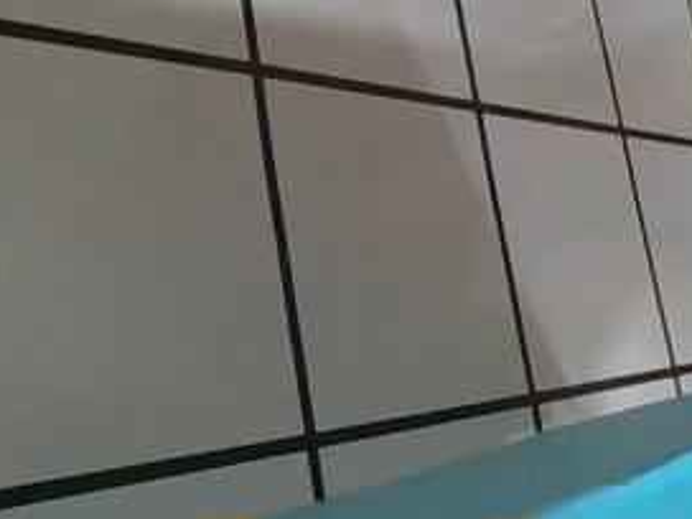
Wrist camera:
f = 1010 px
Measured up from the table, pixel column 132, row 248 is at zero centimetres.
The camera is nineteen centimetres above the table.
